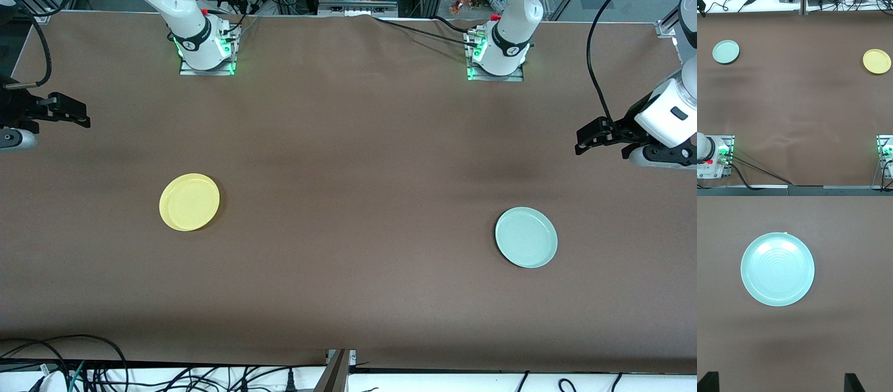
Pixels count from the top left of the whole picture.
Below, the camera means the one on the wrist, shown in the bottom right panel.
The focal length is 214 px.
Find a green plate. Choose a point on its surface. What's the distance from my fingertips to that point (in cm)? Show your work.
Where the fingertips would meet: at (782, 377), depth ≈ 16.4 cm
Green plate: at (777, 269), depth ≈ 54.1 cm
Ahead = object depth - fingertip depth = 54.1 - 16.4 = 37.7 cm
Right of the fingertips ≈ -3.7 cm
Down from the fingertips ≈ -13.3 cm
Distance = sqrt(ahead^2 + right^2 + down^2) = sqrt(37.7^2 + (-3.7)^2 + (-13.3)^2) = 40.1 cm
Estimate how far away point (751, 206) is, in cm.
52.4
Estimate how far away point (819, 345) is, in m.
0.57
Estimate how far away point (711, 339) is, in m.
0.57
